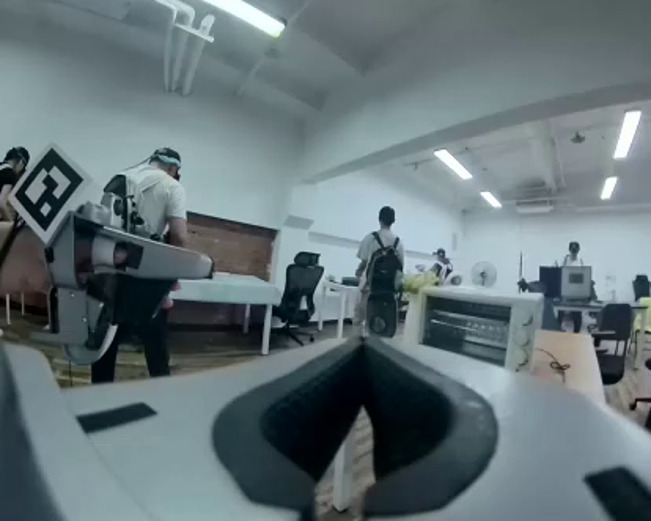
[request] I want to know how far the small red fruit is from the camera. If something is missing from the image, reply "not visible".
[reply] not visible
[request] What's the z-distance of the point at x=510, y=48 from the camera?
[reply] Around 0.92m.
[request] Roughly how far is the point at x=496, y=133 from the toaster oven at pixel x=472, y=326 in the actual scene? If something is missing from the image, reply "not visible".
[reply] That's roughly 3.69m.
